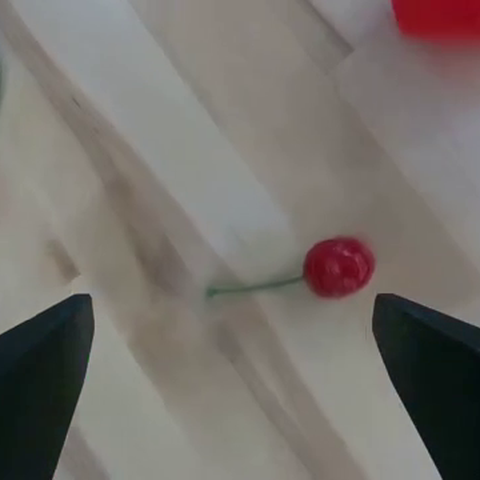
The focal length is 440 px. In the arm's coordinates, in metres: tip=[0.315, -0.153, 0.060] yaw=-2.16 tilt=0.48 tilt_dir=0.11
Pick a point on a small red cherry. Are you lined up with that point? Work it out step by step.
Small red cherry: pixel (338, 267)
Going straight down, the gripper lands at: (285, 285)
Offset right in the picture ≈ 0.020 m
Offset up in the picture ≈ 0.008 m
Picture right, in the arm's axes = (cos(yaw), sin(yaw)) = (cos(-2.16), sin(-2.16)) = (-0.556, -0.831)
Picture up, in the arm's axes = (-sin(yaw), cos(yaw)) = (0.831, -0.556)
Move = offset right × picture right + offset up × picture up = 0.020 × (-0.556, -0.831) + 0.008 × (0.831, -0.556) = (-0.004, -0.021) m
New position = tip + move = (0.315, -0.153) + (-0.004, -0.021) = (0.311, -0.174) m
Length of the move = √((-0.004)² + (-0.021)²) = 0.021 m
Lined up (within 0.02 m)? 0.021 ≥ 0.02, so no
